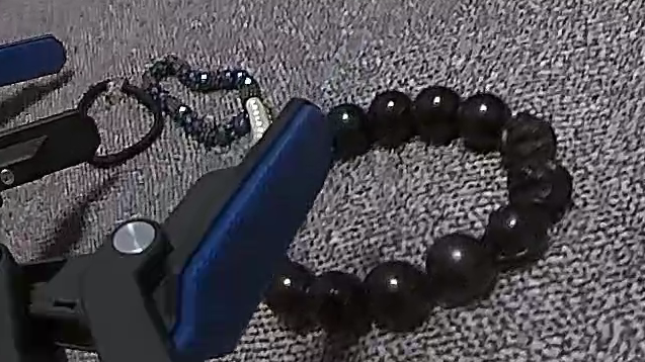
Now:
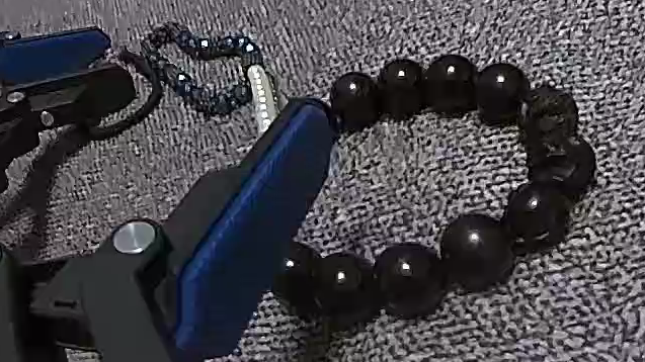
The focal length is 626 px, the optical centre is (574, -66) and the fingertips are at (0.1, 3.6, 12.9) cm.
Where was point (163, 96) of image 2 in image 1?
[165, 127]
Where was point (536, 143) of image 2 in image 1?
[515, 166]
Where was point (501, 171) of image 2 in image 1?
[484, 194]
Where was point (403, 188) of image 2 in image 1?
[393, 211]
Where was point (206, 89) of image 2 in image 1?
[206, 120]
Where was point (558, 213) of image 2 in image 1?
[537, 232]
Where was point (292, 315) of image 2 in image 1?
[289, 331]
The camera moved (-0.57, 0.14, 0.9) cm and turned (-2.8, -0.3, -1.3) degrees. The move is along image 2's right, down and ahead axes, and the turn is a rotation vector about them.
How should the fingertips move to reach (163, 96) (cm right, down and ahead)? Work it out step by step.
Match in image 1: (165, 127)
Lens distortion: too large to triangulate
Depth ≈ 18.6 cm
Right of the camera ≈ -14.9 cm
Down from the camera ≈ 5.9 cm
From the fingertips = (right, down, depth) − fingertips = (-14.9, 5.9, 18.6) − (0.1, 3.6, 12.9) = (-15.0, 2.3, 5.7) cm
Between the fingers? no
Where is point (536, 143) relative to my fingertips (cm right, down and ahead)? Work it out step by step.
Match in image 1: (515, 166)
Lens distortion: small
Corrected for the turn = (515, 166) rotated by (2.8, 0.3, 1.3) degrees = (514, 130)
Parallax in x = 514 − 536 = -22 px
Pixels from centre = 514 − 574 = -60 px
Depth = (focal length × move right − pixels from centre × move ahead) ÷ parallax = (626 × (-0.57) − (-60) × 0.9) ÷ (-22) = (-356.82 − (-54)) ÷ (-22) = -302.82 ÷ (-22) = 13.8 cm
Right of the camera ≈ -0.9 cm
Down from the camera ≈ 4.8 cm
From the fingertips = (right, down, depth) − fingertips = (-0.9, 4.8, 13.8) − (0.1, 3.6, 12.9) = (-1.0, 1.2, 0.9) cm
Between the fingers? maybe
